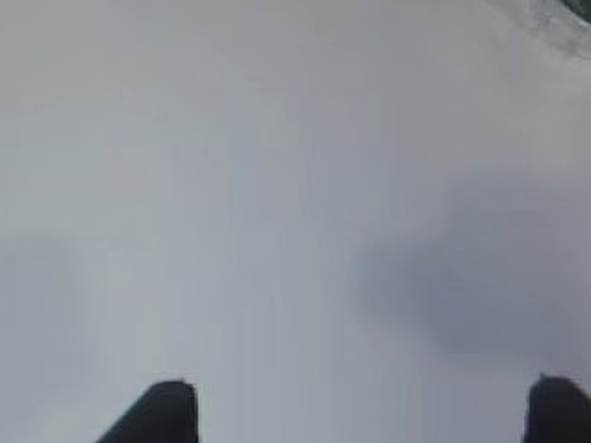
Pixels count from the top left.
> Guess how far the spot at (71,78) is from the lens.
Approximately 340 millimetres
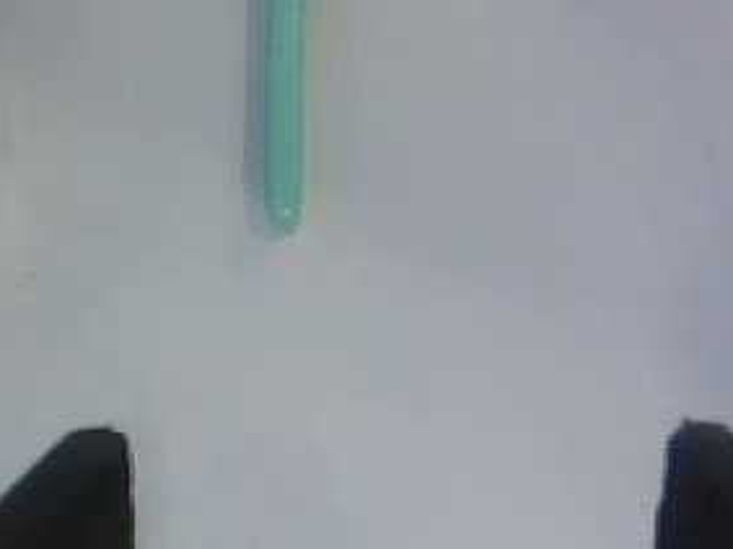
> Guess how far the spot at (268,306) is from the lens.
Approximately 296 millimetres
